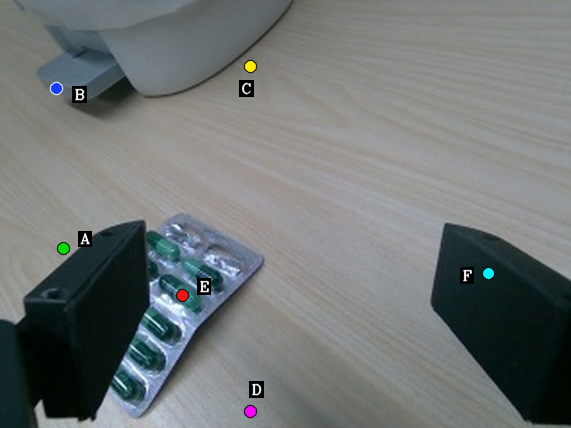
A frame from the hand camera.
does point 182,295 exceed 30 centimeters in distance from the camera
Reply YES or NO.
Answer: NO.
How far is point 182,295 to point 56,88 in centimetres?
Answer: 20
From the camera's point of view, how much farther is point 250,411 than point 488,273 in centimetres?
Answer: 5
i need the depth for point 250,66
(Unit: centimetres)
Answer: 26
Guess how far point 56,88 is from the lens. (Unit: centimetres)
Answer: 25
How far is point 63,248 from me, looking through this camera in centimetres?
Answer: 20
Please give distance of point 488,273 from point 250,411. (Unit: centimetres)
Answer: 10
